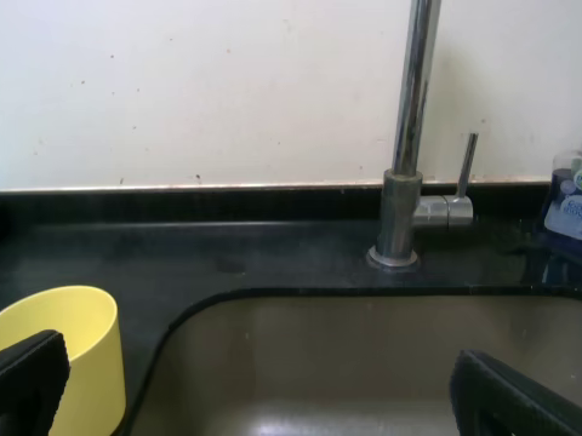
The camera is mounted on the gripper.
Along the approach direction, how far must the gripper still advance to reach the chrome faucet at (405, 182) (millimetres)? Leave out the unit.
273
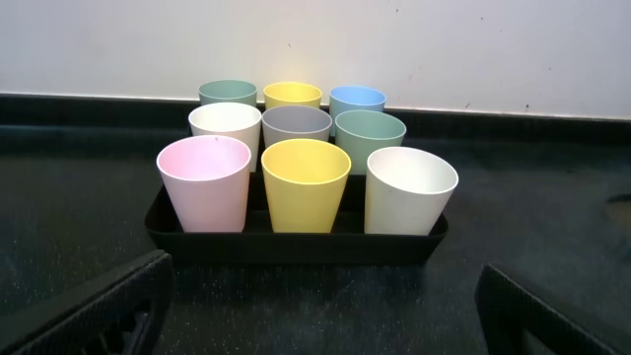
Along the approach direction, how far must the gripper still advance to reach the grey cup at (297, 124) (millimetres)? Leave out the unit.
285
